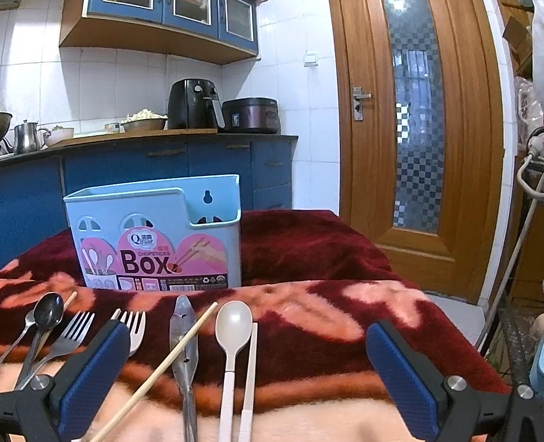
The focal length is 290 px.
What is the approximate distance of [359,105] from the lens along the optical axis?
1354 mm

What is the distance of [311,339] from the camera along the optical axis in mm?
196

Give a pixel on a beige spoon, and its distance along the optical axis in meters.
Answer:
[231, 336], 0.190 meters

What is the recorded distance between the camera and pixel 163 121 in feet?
3.516

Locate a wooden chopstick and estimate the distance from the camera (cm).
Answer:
[153,376], 14.3 cm

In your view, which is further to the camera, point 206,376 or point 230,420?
point 206,376

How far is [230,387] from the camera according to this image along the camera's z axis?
0.142 meters

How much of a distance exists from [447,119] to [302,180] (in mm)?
886

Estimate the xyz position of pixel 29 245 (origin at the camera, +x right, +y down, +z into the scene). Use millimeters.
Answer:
(-619, 52, 540)

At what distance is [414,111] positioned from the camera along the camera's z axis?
4.002 feet

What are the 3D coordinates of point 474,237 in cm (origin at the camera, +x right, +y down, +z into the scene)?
(101.0, 6.1, 117.0)

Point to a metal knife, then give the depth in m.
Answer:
(186,351), 0.170 m

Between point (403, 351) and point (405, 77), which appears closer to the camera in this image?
point (403, 351)

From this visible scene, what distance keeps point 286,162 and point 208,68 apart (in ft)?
2.652

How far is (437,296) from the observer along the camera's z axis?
131.7 cm

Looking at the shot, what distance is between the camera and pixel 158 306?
9.43 inches

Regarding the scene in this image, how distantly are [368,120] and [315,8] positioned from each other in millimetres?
742

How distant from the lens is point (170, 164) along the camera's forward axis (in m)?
0.925

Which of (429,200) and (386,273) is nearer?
(386,273)

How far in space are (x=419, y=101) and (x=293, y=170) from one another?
0.817 m

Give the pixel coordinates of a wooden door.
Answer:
[415, 103]
